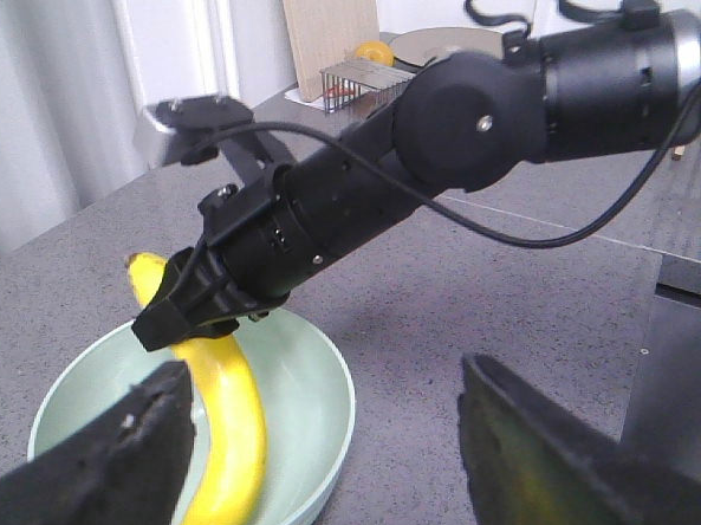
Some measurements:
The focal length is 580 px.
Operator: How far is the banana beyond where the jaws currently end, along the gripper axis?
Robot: 0.176 m.
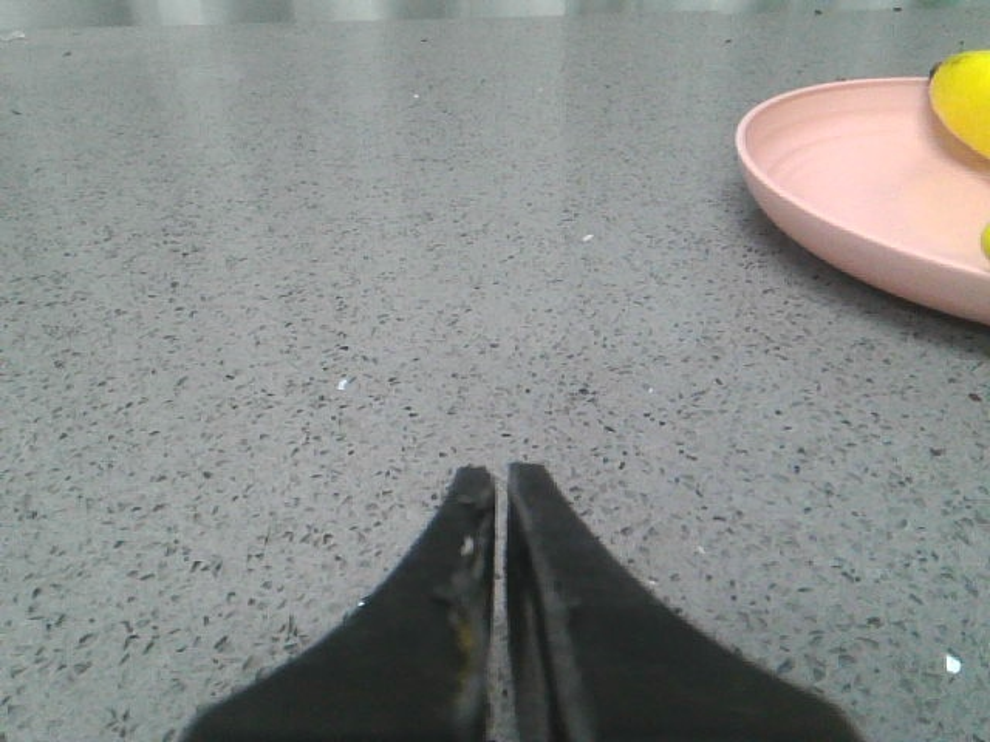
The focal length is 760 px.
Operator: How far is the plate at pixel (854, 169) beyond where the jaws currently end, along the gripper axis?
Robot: 0.231 m.
